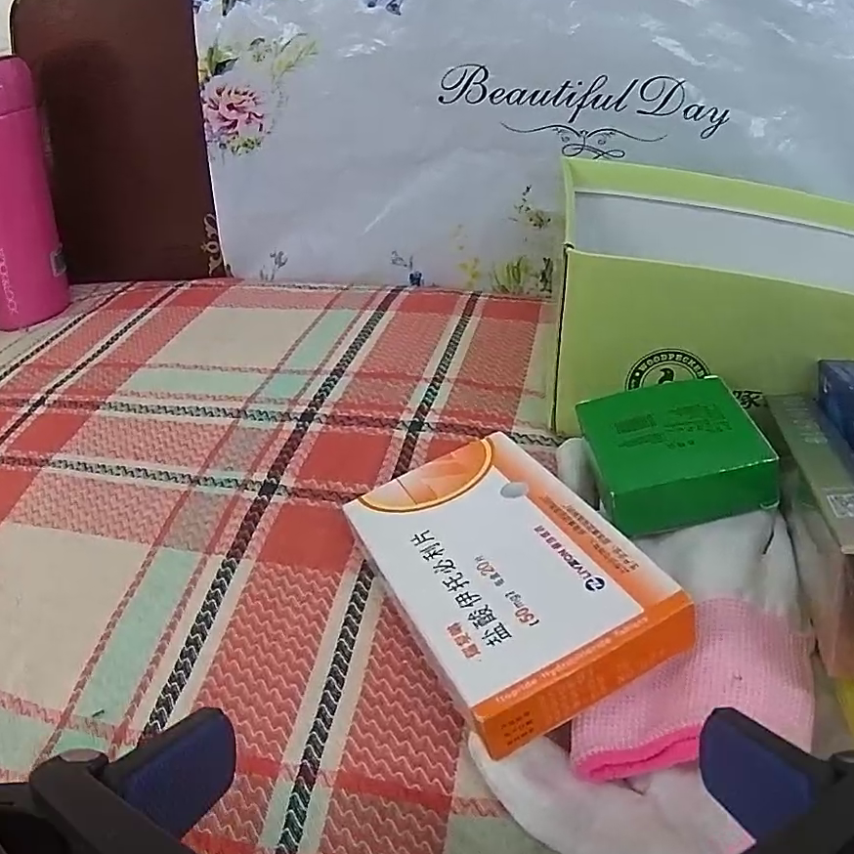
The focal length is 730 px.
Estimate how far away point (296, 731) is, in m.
0.206
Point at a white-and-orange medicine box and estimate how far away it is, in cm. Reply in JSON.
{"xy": [533, 606], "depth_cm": 19.7}
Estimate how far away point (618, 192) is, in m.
0.375
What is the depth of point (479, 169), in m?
0.408
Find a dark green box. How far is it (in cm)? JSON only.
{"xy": [680, 455], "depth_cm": 23.7}
